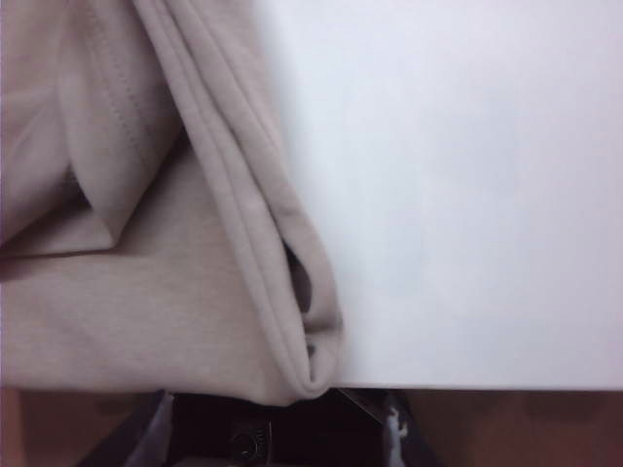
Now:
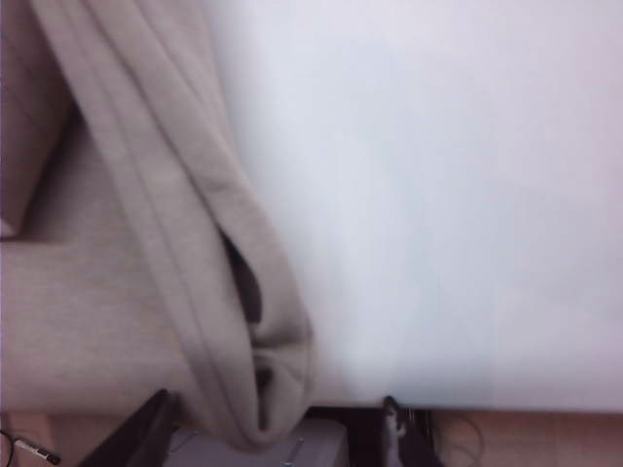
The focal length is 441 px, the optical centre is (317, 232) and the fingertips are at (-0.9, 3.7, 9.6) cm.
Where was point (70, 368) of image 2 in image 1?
[147, 352]
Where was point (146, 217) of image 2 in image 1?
[239, 230]
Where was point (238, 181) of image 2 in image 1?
[301, 209]
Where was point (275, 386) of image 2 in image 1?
[318, 357]
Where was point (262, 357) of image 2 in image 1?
[309, 337]
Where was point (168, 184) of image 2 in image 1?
[255, 210]
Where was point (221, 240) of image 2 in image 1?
[285, 250]
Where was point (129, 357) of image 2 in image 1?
[194, 345]
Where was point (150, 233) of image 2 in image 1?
[241, 242]
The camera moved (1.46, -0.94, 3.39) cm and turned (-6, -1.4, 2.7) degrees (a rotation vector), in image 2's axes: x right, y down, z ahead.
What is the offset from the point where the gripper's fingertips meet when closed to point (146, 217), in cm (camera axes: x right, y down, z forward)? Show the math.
Match in image 1: (239, 230)
Lens distortion: small
Without the rotation = (239, 230) rotated by (6, 1.4, -2.7) degrees = (249, 187)
Shift in x = 249 - 146 = 103 px
Pixels from centre = 249 - 317 = -68 px
Depth = (focal length * move right - pixels from centre * move ahead) / shift = (441 * 1.46 - (-68) * 3.39) / 103 = (643.86 - (-230.52)) / 103 = 874.38 / 103 = 8.5 cm
Right of the camera = (x - centre x) * depth / focal length = (146 - 317) * 8.5 / 441 = -3.3 cm
Down from the camera = (y - centre y) * depth / focal length = (217 - 232) * 8.5 / 441 = -0.3 cm
From the fingertips = (right, down, depth) - fingertips = (-3.3, -0.3, 8.5) - (-0.9, 3.7, 9.6) = (-2.4, -4.0, -1.1) cm
Would the fingertips close on that exact spot? no
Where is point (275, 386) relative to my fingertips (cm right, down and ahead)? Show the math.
Match in image 1: (318, 357)
Lens distortion: small
Without the rotation = (318, 357) rotated by (6, 1.4, -2.7) degrees = (333, 308)
Shift in y = 308 - 386 = -78 px
Pixels from centre = 308 - 232 = 76 px
Depth = (focal length * move down - pixels from centre * move ahead) / shift = (441 * (-0.94) - 76 * 3.39) / (-78) = (-414.54 - 257.64) / (-78) = -672.18 / (-78) = 8.6 cm
Right of the camera = (x - centre x) * depth / focal length = (275 - 317) * 8.6 / 441 = -0.8 cm
Down from the camera = (y - centre y) * depth / focal length = (386 - 232) * 8.6 / 441 = 3.0 cm
From the fingertips = (right, down, depth) - fingertips = (-0.8, 3.0, 8.6) - (-0.9, 3.7, 9.6) = (0.1, -0.7, -1.0) cm
Would the fingertips close on that exact spot? maybe
